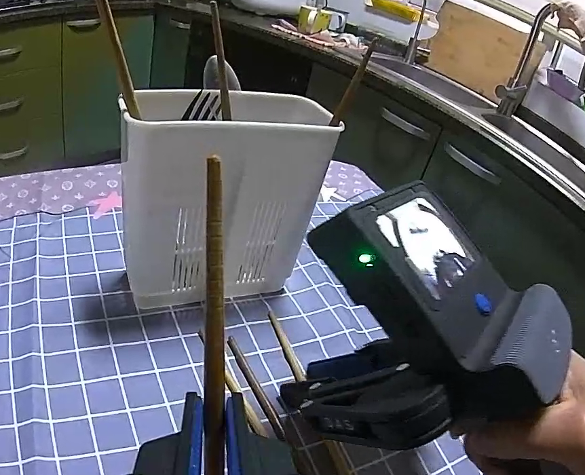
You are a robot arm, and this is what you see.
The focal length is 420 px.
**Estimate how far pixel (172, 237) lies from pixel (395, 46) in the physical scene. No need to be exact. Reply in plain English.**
About 55 inches apart.

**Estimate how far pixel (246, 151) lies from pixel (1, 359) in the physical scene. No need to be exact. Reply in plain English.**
About 9 inches apart.

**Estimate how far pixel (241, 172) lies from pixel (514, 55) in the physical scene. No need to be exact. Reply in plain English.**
About 51 inches apart.

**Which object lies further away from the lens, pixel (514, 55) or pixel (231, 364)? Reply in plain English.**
I think pixel (514, 55).

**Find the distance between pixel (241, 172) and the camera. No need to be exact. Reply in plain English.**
Around 10 inches.

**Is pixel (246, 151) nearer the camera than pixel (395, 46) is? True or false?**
True

